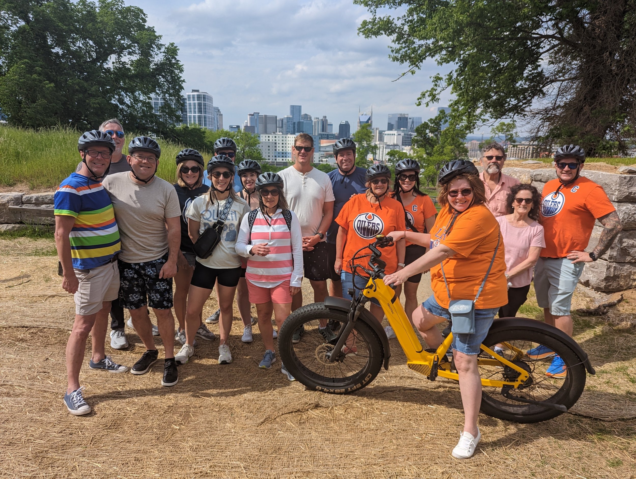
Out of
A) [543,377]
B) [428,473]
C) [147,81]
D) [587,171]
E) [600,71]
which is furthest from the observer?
[147,81]

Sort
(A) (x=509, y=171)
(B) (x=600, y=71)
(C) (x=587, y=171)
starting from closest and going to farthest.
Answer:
(C) (x=587, y=171)
(A) (x=509, y=171)
(B) (x=600, y=71)

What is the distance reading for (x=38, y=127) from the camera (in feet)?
68.8

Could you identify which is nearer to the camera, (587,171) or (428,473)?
(428,473)

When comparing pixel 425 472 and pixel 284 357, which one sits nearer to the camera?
pixel 425 472

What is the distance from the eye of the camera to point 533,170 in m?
7.27

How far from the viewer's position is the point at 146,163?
3.38 m

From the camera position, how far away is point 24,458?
2645 millimetres

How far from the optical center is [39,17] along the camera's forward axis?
2262 cm

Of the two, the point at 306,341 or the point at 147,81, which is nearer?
the point at 306,341

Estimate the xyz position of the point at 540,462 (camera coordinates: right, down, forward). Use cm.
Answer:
(156, 157, 274)

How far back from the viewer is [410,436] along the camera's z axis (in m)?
3.03

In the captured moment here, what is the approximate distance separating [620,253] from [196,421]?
6.21 m

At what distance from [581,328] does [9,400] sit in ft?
20.9

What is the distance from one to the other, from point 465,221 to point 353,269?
1.04m

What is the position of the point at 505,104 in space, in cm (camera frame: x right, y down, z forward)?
(690, -497, 1439)

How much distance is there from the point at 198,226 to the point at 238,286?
1106 mm

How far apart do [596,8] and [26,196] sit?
14916mm

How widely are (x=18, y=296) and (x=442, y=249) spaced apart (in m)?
5.81

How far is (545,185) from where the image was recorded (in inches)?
163

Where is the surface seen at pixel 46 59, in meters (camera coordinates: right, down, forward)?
(-16.31, -10.77, 23.42)

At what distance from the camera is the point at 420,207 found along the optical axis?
13.6 ft

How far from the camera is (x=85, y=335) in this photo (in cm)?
325
